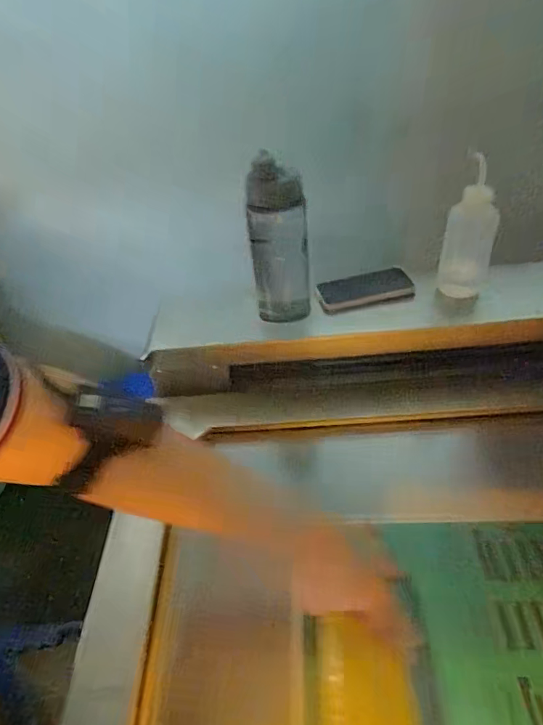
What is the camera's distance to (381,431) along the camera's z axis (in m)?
0.71

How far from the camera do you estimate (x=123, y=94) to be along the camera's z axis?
0.69 m

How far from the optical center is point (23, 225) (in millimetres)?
1210

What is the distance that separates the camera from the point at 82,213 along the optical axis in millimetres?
1097

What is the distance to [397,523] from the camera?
0.58m

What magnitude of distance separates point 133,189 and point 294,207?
20.35 inches

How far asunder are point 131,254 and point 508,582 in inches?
43.74

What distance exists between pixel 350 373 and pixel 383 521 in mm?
285

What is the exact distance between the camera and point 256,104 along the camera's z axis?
1.916 ft

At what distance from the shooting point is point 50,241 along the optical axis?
1.25 m

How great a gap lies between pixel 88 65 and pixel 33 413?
0.62 m

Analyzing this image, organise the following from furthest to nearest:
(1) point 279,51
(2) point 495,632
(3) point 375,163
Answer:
(3) point 375,163 > (2) point 495,632 > (1) point 279,51

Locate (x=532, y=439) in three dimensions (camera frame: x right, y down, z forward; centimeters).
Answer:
(40.5, 12.0, 69.1)

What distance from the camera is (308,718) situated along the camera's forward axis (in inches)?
17.39

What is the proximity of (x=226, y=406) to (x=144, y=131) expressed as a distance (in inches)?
19.29

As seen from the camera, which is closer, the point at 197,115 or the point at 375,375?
the point at 197,115

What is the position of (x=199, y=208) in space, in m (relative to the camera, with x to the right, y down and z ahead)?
(-0.159, -0.344, 0.994)

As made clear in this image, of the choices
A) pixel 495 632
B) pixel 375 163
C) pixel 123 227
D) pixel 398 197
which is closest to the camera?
pixel 495 632

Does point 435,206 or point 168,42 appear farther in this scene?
point 435,206

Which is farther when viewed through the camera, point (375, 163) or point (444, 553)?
point (375, 163)

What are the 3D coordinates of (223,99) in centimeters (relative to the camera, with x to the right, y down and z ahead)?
(-6.7, -36.4, 61.7)

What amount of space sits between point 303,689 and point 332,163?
70.9 centimetres

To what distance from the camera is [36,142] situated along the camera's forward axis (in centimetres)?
94.9
